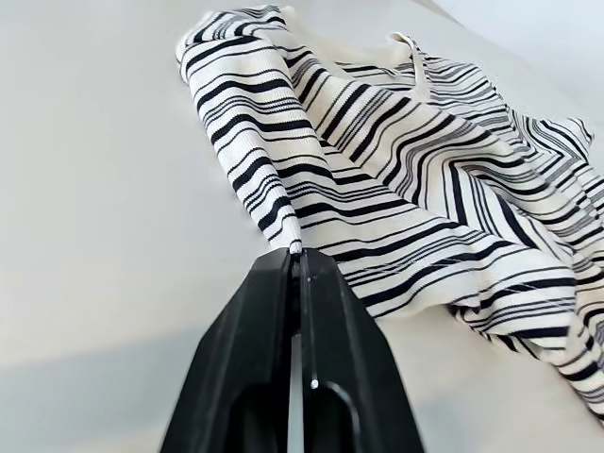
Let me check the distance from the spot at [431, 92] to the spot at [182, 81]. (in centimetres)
20.8 centimetres
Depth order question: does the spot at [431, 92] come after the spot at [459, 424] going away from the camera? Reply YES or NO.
YES
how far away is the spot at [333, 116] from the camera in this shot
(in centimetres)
16.1 centimetres
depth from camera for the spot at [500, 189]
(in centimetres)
19.6 centimetres
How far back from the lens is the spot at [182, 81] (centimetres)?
15.3 centimetres
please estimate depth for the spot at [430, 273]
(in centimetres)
12.6 centimetres
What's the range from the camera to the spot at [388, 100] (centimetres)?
16.5 centimetres
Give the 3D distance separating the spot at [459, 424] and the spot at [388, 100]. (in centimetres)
16.5 centimetres
